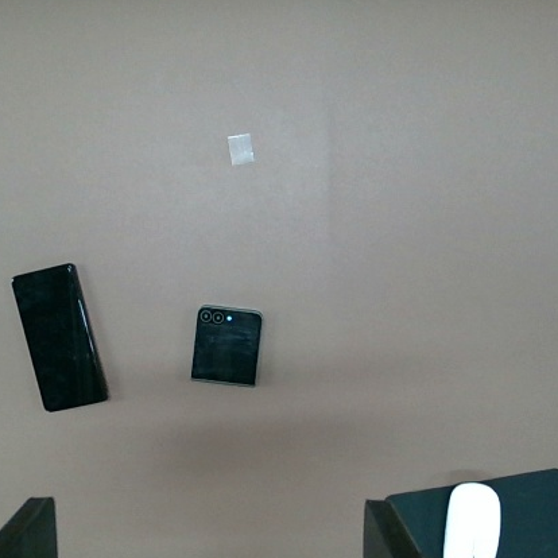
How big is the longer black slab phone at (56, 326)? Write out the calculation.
True size ≈ 15.7 cm
Opposite edges: (42, 270), (77, 406)
Size in pixels = √((77 - 42)² + (406 - 270)²) = 140 px
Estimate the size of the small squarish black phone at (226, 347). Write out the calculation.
True size ≈ 8.3 cm
Opposite edges: (223, 382), (230, 308)
Size in pixels = √((230 - 223)² + (382 - 308)²) = 74 px
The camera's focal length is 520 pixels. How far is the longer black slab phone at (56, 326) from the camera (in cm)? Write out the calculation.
Distance = focal length × true size / size in pixels = 520 × 15.7 / 140 = 58.3 cm
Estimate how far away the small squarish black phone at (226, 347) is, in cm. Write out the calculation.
Distance = focal length × true size / size in pixels = 520 × 8.3 / 74 = 58.3 cm
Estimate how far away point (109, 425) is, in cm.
60.1
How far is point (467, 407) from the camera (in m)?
0.585
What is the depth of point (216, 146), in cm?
55.6
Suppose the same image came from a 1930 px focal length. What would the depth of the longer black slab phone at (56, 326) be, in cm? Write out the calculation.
Distance = focal length × true size / size in pixels = 1930 × 15.7 / 140 = 216.4 cm
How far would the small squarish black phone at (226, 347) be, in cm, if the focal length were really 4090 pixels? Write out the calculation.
Distance = focal length × true size / size in pixels = 4090 × 8.3 / 74 = 458.7 cm
